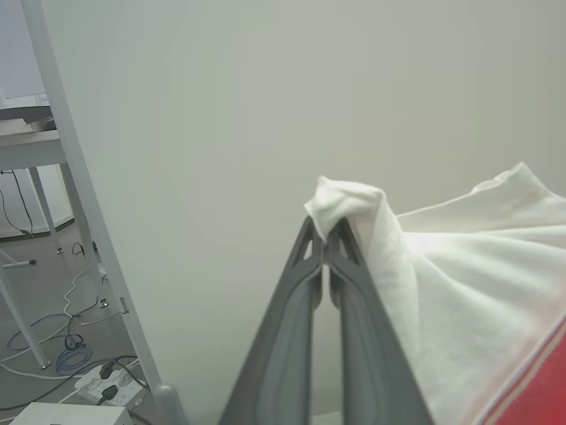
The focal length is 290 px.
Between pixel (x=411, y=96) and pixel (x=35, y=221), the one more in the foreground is pixel (x=411, y=96).
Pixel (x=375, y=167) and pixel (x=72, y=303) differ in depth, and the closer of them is pixel (x=375, y=167).
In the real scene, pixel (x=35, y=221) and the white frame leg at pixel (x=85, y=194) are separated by 90.2 inches, point to point.
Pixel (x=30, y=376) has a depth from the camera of 40.5 inches.
